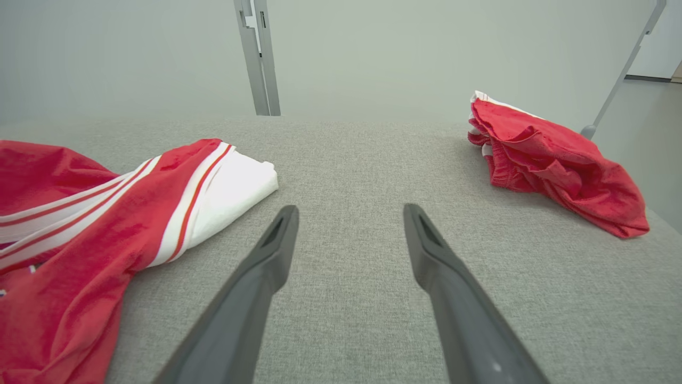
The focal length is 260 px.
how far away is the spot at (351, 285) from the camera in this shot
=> 19.1 centimeters
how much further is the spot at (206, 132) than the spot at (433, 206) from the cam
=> 12.5 centimeters
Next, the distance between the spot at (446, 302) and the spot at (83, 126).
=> 58.0 centimeters
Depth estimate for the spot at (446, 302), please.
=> 7.1 centimeters
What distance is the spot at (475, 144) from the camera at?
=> 36.1 centimeters
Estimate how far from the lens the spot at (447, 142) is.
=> 36.7 centimeters
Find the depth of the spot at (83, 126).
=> 41.3 centimeters
